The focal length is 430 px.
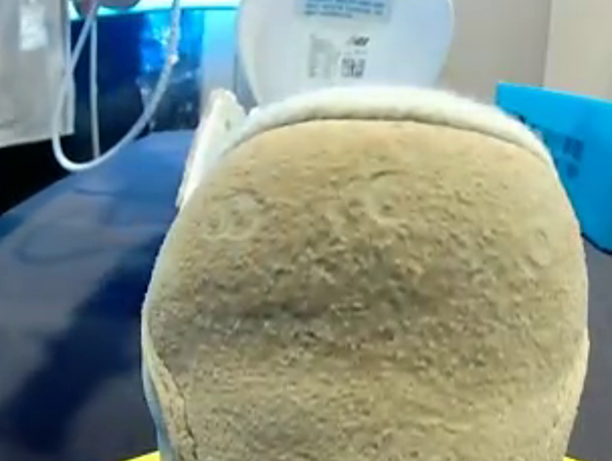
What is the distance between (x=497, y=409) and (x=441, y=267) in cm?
2.3

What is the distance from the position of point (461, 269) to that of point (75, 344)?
0.21 meters

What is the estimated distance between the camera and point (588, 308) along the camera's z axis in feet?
0.78

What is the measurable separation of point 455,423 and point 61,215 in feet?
1.47

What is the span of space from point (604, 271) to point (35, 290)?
437 mm

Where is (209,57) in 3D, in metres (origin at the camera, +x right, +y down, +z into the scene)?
(-0.507, -0.887, 2.017)

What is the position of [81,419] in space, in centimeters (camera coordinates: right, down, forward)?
(-9.8, 7.5, 15.0)

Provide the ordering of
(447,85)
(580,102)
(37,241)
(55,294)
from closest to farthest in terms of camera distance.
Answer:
(55,294)
(37,241)
(580,102)
(447,85)

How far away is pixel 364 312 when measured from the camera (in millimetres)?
54

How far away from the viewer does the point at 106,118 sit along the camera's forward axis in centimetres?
190.9

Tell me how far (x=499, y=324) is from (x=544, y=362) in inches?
0.44

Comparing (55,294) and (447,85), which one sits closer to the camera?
(55,294)

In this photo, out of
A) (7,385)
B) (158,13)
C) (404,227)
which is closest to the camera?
(404,227)

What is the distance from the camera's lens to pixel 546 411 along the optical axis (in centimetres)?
5.4

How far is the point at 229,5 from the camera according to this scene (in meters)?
1.67

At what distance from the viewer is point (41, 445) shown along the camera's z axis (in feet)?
0.44

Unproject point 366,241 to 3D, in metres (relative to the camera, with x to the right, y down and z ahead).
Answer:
(0.008, 0.001, 0.054)

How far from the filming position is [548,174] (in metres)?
0.06

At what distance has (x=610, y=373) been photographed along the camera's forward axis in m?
0.17

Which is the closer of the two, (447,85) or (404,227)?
(404,227)

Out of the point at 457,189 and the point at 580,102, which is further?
the point at 580,102

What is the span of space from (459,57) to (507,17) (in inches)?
11.71

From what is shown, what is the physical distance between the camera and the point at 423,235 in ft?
0.17
